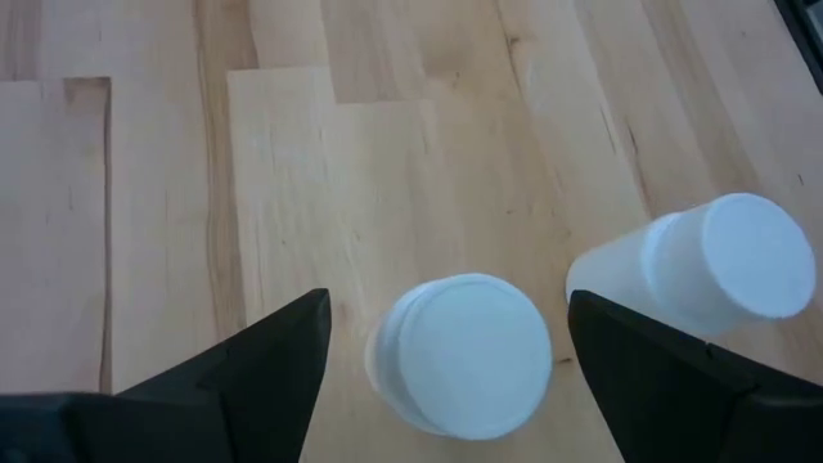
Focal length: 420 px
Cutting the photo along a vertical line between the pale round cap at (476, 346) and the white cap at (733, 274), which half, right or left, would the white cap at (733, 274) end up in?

Right

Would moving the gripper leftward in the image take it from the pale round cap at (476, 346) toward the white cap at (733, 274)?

No

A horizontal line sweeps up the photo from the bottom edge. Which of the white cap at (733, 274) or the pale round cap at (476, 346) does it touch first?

The pale round cap

